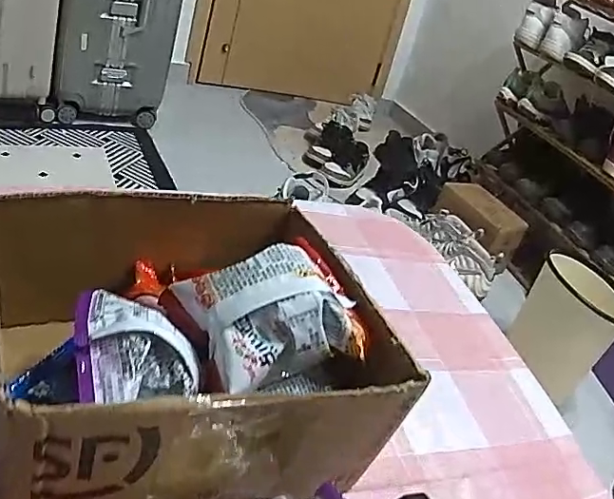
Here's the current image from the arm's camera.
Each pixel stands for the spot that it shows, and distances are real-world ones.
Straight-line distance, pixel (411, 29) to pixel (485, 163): 1.6 metres.
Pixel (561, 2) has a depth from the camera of 2.2 metres.
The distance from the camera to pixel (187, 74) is 3.3 metres.
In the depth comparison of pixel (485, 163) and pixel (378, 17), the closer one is pixel (485, 163).
